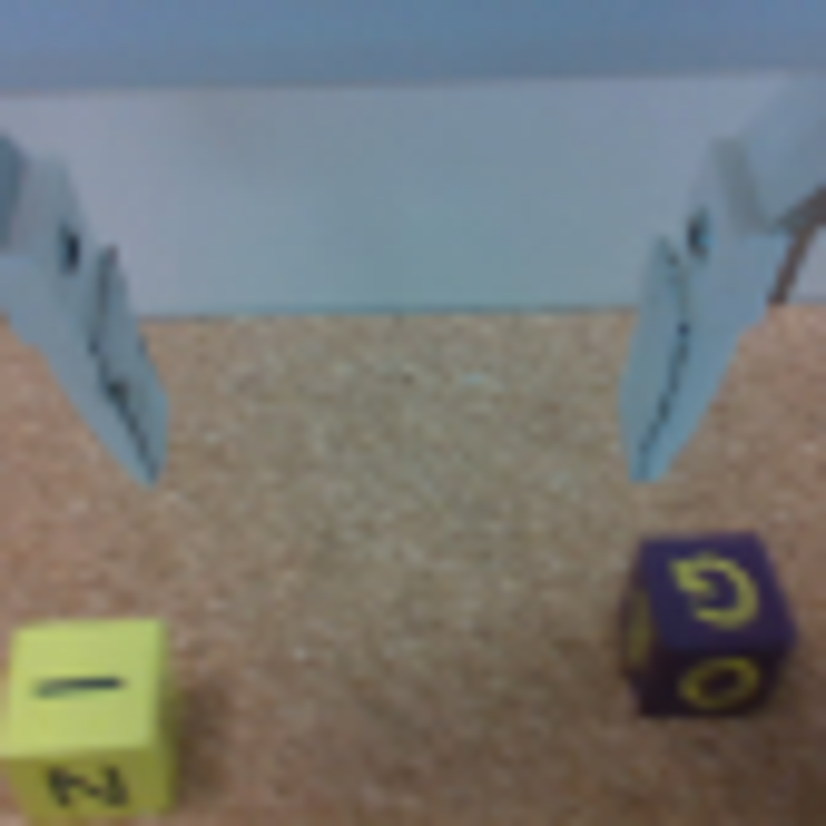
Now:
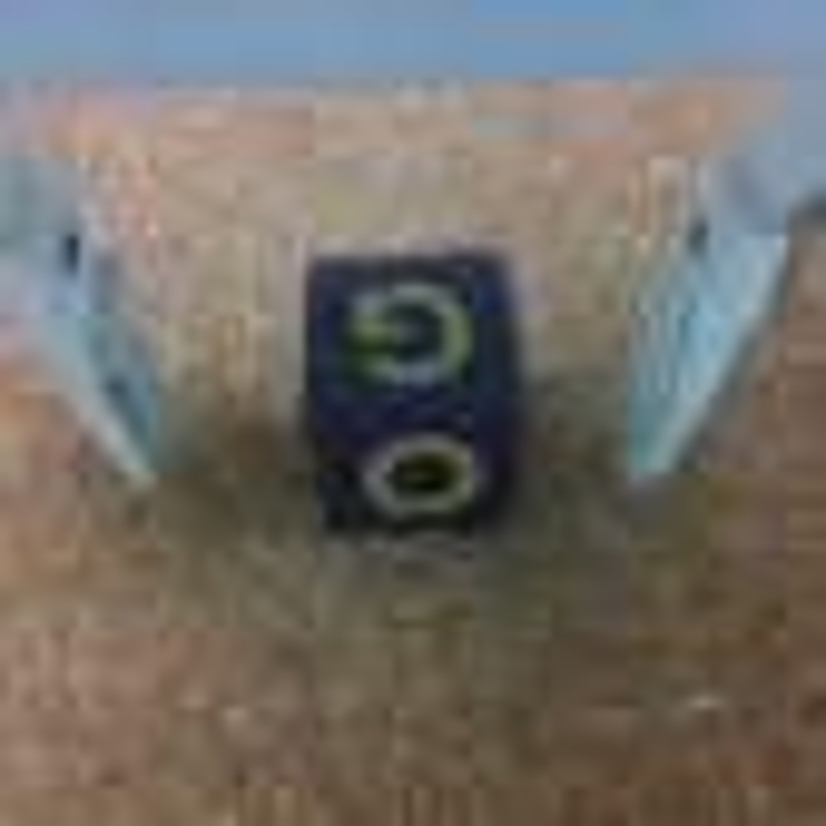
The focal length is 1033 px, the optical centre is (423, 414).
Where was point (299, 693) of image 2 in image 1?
out of view
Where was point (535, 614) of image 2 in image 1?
[792, 777]
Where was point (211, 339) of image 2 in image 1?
[527, 573]
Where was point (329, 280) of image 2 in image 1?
[652, 550]
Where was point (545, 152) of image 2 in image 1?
[727, 432]
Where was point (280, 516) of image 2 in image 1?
[605, 704]
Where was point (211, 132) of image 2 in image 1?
[489, 414]
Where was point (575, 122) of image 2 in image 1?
[743, 409]
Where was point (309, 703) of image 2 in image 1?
out of view
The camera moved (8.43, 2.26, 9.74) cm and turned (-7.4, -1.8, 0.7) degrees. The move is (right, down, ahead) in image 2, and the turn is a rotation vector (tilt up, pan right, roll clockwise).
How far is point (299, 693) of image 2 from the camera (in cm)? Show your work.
In image 1: out of view, so can't triangulate
Depth ≈ 16.7 cm
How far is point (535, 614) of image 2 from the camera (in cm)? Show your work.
In image 1: (792, 777)
Lens distortion: small
Without the rotation = (792, 777) rotated by (7.4, 1.8, -0.7) degrees = (819, 632)
Disparity in x = 819 - 535 = 284 px
Pixels from centre = 819 - 423 = 396 px
Depth = (focal length * move right - pixels from centre * move ahead) / disparity = (1033 * 8.43 - 396 * 9.74) / 284 = (8708.19 - 3857.04) / 284 = 4851.15 / 284 = 17.1 cm
